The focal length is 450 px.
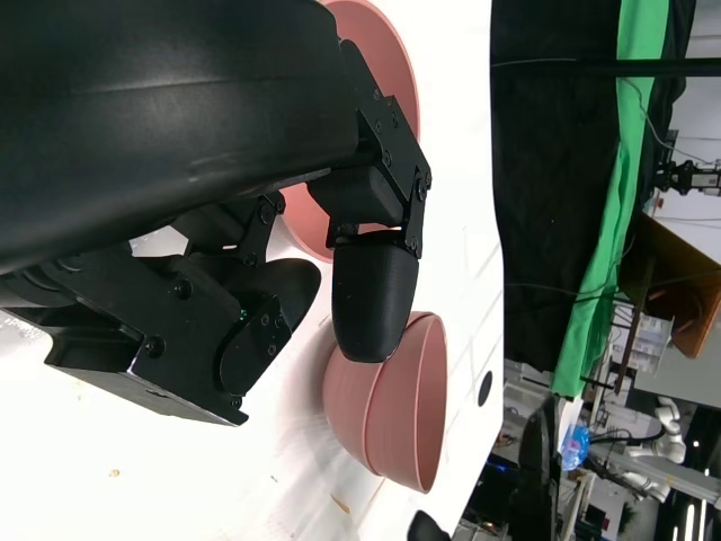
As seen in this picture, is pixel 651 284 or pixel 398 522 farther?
pixel 651 284

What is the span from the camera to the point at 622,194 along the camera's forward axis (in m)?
0.850

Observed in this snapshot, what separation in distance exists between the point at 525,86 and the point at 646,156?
0.442 meters

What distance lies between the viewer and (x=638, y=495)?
273.1 cm

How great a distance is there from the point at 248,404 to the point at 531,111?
745mm

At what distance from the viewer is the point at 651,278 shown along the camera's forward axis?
1094 millimetres

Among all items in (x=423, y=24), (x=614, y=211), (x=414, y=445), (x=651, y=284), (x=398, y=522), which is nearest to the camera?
(x=414, y=445)

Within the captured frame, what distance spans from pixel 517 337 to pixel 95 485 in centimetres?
103.6

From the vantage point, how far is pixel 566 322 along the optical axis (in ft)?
3.302

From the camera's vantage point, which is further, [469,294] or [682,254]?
[682,254]

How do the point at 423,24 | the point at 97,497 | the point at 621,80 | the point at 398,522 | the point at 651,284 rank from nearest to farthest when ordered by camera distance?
1. the point at 97,497
2. the point at 423,24
3. the point at 398,522
4. the point at 621,80
5. the point at 651,284

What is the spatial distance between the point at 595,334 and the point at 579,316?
15.6cm

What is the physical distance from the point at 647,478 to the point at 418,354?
3.063 meters

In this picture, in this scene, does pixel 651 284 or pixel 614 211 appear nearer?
pixel 614 211

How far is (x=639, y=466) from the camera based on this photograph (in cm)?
248.9

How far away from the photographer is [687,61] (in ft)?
2.121

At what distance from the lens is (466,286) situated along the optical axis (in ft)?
1.802

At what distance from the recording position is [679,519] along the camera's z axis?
2.804 metres

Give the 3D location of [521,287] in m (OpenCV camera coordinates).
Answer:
(0.351, 0.039, 1.015)

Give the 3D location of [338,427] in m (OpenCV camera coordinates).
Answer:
(-0.019, 0.105, 0.298)

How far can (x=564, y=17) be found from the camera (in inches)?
26.64

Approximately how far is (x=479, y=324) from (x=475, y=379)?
93 millimetres

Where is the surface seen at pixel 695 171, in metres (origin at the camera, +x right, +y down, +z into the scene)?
(0.827, -0.249, 1.111)
